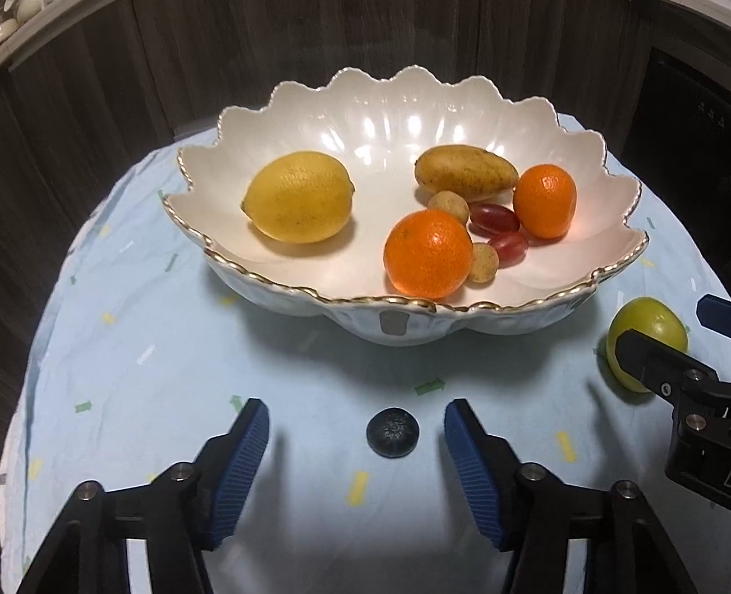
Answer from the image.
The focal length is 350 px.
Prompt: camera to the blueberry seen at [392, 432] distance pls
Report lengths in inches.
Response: approx. 5.1 inches

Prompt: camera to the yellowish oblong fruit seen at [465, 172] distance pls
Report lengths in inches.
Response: approx. 7.9 inches

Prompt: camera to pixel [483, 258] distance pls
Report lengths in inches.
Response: approx. 6.8 inches

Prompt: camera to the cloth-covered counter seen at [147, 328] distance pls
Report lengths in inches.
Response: approx. 6.9 inches

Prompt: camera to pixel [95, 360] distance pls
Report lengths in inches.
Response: approx. 6.3 inches

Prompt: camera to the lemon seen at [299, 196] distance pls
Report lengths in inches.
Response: approx. 6.7 inches

